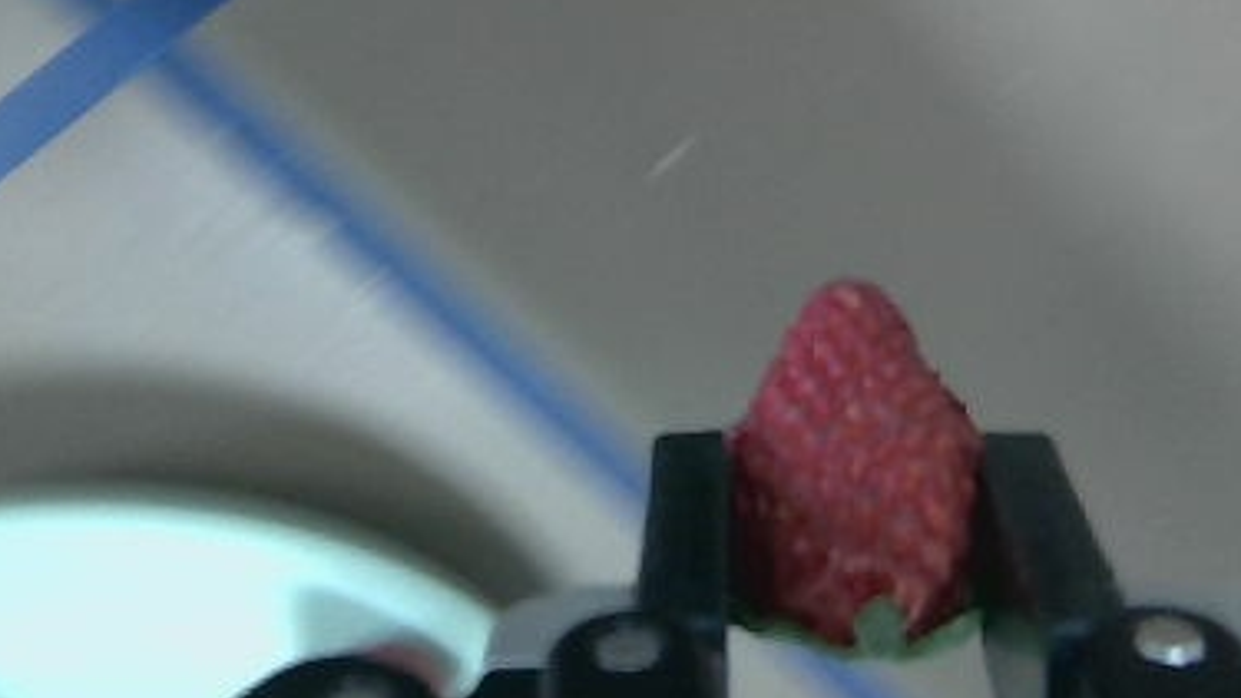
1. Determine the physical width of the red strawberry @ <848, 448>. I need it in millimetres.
Close to 23 millimetres.
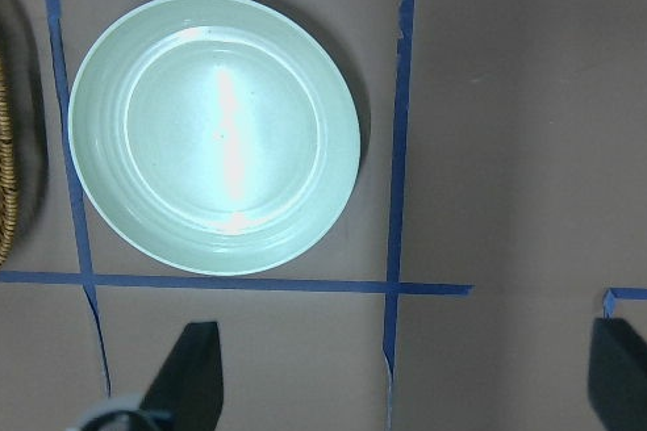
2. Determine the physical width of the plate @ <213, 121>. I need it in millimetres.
Close to 197 millimetres.
